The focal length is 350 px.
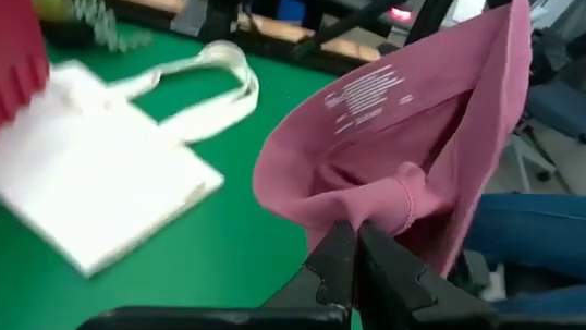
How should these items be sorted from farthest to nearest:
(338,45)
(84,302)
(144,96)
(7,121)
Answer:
(338,45) > (144,96) > (7,121) > (84,302)

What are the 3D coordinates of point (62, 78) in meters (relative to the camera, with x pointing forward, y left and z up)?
(0.502, 0.317, 0.118)

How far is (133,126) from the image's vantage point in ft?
1.559

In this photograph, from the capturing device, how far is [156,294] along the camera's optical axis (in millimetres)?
337

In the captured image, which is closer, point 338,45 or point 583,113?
point 338,45

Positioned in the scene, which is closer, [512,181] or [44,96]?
[44,96]

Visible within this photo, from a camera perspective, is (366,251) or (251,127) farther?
(251,127)

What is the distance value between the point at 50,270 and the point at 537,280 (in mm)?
859

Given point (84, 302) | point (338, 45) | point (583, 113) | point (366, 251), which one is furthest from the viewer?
point (583, 113)

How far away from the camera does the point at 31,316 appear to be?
301mm

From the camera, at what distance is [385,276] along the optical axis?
0.068 meters

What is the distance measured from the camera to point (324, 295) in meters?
0.061

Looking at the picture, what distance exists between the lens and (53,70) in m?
0.510

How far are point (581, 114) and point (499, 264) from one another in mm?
1510

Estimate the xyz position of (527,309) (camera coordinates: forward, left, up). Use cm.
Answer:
(57.4, -40.4, -24.9)

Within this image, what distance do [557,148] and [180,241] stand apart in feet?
9.486

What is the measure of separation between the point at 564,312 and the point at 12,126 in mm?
851

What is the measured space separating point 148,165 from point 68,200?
0.301 feet

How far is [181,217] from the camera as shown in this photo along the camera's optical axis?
40.3 centimetres

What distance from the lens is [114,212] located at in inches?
14.95

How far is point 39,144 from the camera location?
42.0cm

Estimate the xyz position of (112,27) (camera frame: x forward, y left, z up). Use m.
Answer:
(0.576, 0.285, 0.217)

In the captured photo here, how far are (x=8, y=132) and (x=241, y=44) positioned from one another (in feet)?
1.285
